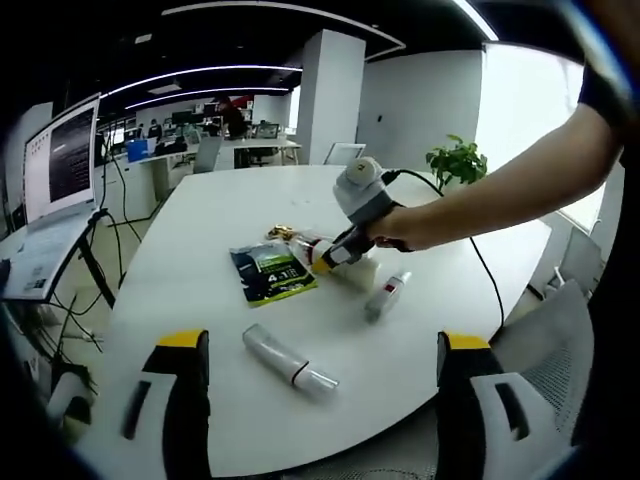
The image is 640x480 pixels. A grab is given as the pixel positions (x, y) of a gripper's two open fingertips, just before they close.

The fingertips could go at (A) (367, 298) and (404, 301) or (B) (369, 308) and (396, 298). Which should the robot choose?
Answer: A

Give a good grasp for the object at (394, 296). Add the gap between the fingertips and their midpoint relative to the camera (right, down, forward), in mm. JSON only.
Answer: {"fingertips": [[377, 289], [402, 303]], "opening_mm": 50, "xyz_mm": [105, 92, 322]}

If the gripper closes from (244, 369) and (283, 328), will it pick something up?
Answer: Yes

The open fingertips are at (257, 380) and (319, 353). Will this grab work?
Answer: Yes

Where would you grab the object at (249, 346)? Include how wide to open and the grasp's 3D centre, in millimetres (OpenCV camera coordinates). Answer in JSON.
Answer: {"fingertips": [[272, 380], [301, 350]], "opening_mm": 52, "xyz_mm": [-43, 144, 208]}

